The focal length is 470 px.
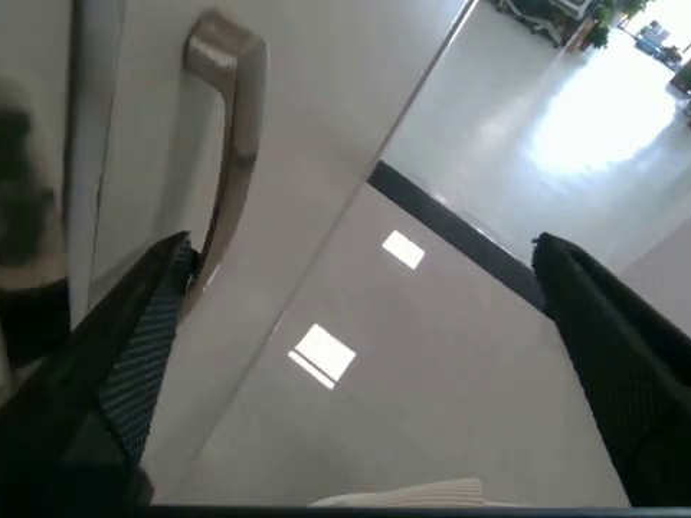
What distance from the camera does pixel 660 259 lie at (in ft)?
4.345

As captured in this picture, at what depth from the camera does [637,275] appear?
136.3 centimetres

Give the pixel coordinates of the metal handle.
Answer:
(229,144)

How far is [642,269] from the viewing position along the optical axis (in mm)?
1352

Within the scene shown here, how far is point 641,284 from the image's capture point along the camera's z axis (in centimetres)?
135.7

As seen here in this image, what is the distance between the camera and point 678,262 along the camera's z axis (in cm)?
129.8
